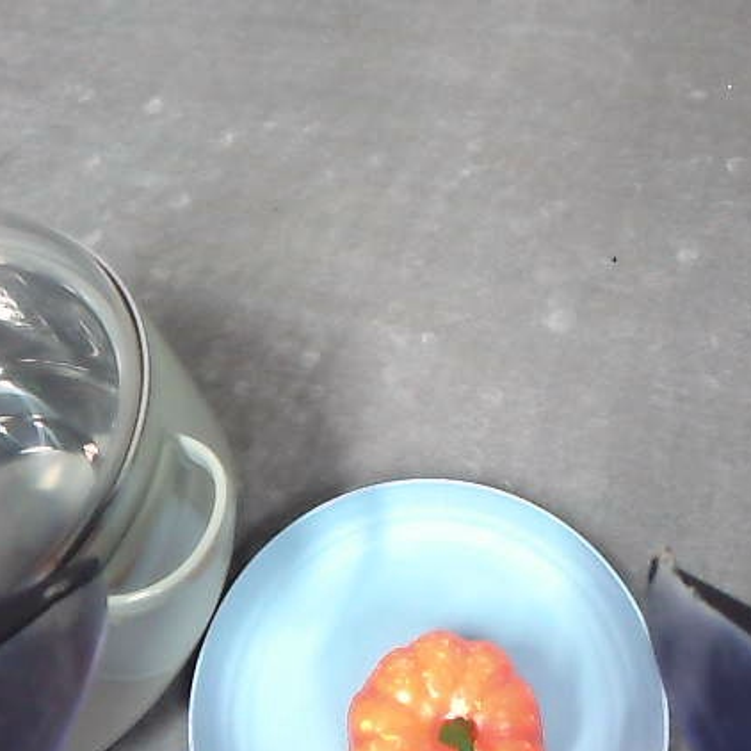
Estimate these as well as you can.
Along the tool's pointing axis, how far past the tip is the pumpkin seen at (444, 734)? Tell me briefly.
Close to 0.118 m.
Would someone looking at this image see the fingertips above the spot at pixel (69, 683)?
Yes.
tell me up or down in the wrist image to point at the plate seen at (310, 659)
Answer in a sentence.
Shift down.
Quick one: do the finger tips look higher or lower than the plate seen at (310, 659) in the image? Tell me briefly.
In the image, the finger tips appear higher than the plate seen at (310, 659).
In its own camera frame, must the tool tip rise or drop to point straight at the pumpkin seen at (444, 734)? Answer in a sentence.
Shift down.
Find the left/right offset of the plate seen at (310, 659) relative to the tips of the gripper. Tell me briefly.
0.030 m left, more or less.
